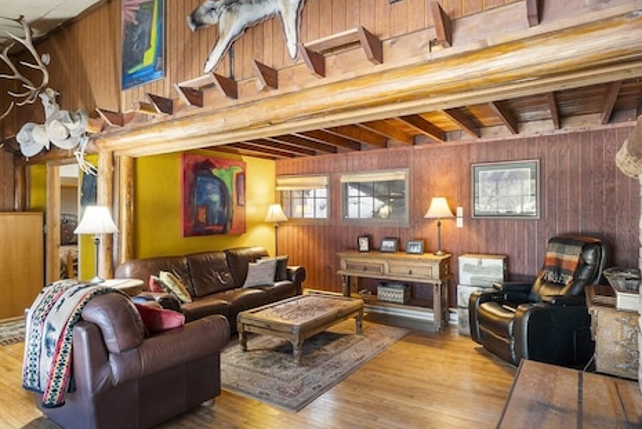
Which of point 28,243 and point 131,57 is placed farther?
point 28,243

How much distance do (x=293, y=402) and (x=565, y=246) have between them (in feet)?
9.77

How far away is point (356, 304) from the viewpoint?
14.1 ft

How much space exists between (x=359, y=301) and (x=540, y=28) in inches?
122

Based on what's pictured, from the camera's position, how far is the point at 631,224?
395 cm

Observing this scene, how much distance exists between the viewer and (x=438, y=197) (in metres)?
5.03

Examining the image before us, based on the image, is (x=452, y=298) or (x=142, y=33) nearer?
(x=142, y=33)

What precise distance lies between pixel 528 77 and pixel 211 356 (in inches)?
106

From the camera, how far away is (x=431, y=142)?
5132 millimetres

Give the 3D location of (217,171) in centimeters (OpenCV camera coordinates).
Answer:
(-144, -60, 573)

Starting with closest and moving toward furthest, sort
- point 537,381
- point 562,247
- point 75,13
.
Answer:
1. point 537,381
2. point 562,247
3. point 75,13

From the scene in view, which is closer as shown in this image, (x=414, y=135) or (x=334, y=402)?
(x=334, y=402)

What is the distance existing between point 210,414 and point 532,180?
405 centimetres

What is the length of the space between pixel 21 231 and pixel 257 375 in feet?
13.3

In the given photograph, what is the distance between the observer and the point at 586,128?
13.6 ft

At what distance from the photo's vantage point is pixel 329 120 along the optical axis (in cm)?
312

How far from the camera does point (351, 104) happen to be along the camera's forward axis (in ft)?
9.20

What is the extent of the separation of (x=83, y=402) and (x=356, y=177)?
4248mm

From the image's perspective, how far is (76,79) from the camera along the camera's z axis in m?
5.01

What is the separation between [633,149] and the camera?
1.81m

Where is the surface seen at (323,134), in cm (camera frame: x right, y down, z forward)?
(4, -95, 475)

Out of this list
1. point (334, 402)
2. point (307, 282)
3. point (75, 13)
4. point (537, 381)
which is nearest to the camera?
point (537, 381)

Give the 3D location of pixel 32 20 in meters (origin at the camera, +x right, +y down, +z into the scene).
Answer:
(-3.25, -2.20, 4.71)
